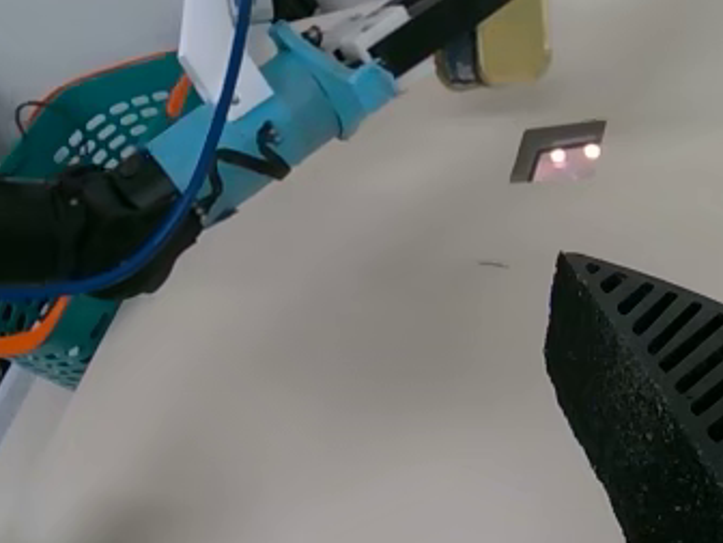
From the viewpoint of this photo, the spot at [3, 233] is 39.2 centimeters away.
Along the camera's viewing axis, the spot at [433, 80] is 72.7 centimeters out.
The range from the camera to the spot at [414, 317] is 58.6 centimeters.
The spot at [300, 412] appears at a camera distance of 58.8 centimeters.
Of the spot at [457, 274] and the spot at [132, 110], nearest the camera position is the spot at [457, 274].
